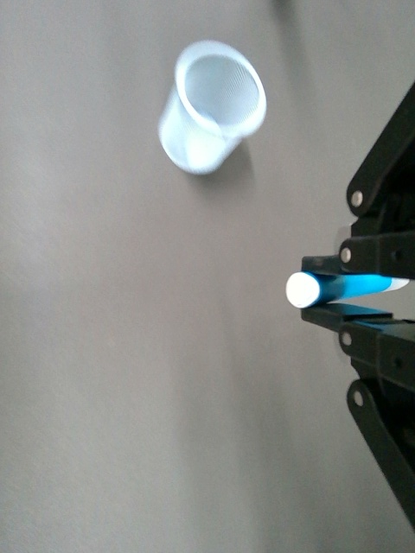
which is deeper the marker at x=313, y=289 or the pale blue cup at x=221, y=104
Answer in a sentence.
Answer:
Between the marker at x=313, y=289 and the pale blue cup at x=221, y=104, the one lying at greater depth is the pale blue cup.
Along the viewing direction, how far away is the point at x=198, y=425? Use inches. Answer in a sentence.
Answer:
The camera sees the point at x=198, y=425 at a depth of 14.0 inches.
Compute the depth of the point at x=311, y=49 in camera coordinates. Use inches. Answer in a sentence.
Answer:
The estimated depth of the point at x=311, y=49 from the camera is 19.1 inches.
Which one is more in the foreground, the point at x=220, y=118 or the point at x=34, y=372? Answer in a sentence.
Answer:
When the point at x=220, y=118 and the point at x=34, y=372 are compared by distance to the camera, the closer is the point at x=34, y=372.
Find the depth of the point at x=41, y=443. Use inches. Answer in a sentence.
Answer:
As far as I can tell, the point at x=41, y=443 is 12.0 inches from the camera.
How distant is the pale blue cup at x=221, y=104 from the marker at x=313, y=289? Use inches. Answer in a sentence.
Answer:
Between the marker at x=313, y=289 and the pale blue cup at x=221, y=104, the distance is 12.6 inches.
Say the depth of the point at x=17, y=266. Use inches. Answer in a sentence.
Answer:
In this image, the depth of the point at x=17, y=266 is roughly 12.5 inches.
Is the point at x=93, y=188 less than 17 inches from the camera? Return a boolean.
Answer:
true
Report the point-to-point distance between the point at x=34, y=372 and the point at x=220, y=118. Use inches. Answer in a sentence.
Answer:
The distance of the point at x=34, y=372 from the point at x=220, y=118 is about 13.4 inches.
